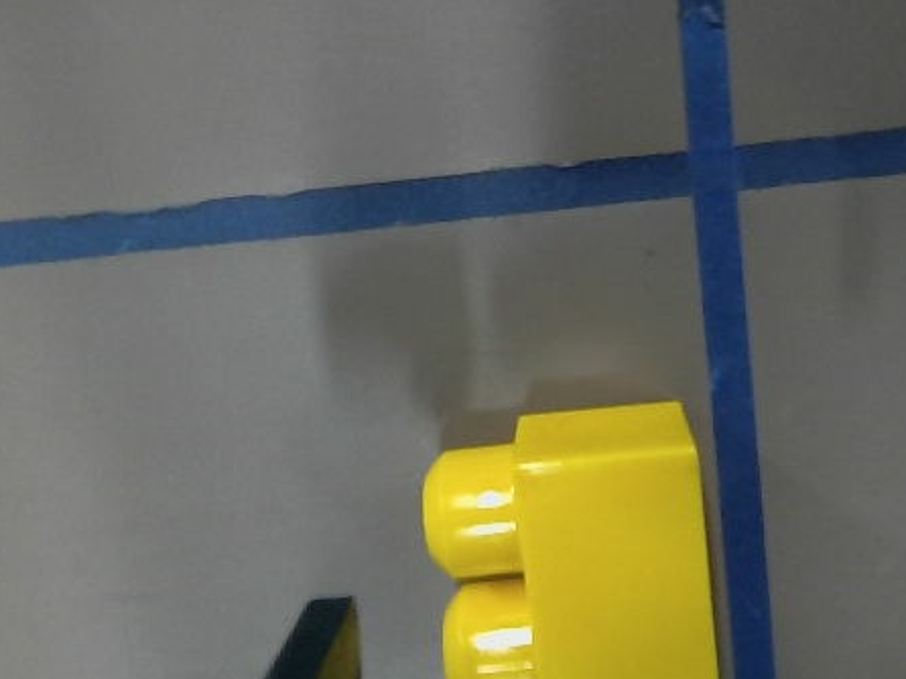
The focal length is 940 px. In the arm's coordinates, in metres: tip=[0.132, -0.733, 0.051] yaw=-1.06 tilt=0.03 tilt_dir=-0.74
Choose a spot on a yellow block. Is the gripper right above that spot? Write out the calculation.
Yellow block: at (586, 509)
Spot straight below the gripper: (638, 543)
Gap right in the image ≈ -0.010 m
Gap up in the image ≈ 0.008 m
Image right, in the arm's axes = (cos(yaw), sin(yaw)) = (cos(-1.06), sin(-1.06)) = (0.489, -0.872)
Image up, in the arm's axes = (-sin(yaw), cos(yaw)) = (0.872, 0.489)
Move = gap right · image right + gap up · image up = -0.010 · (0.489, -0.872) + 0.008 · (0.872, 0.489) = (0.002, 0.013) m
New position = tip + move = (0.132, -0.733) + (0.002, 0.013) = (0.134, -0.720) m
Length of the move = √(0.002² + 0.013²) = 0.013 m
Lined up (within 0.02 m)? 0.013 < 0.02, so yes
